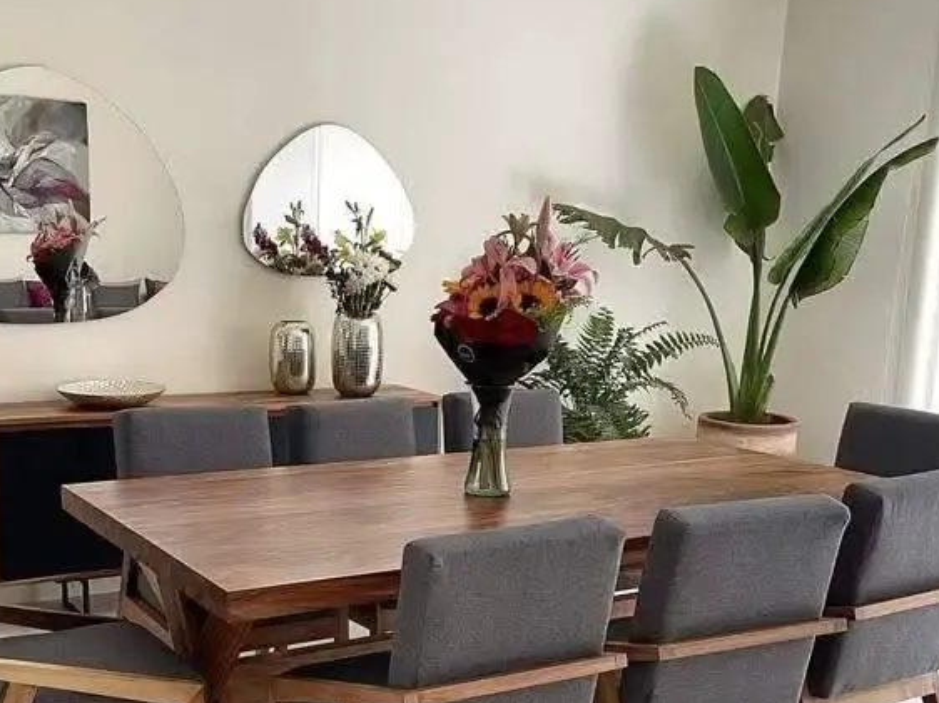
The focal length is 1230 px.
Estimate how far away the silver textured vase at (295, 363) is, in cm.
473.8
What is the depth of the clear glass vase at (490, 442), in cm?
311.1
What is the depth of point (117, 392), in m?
4.355
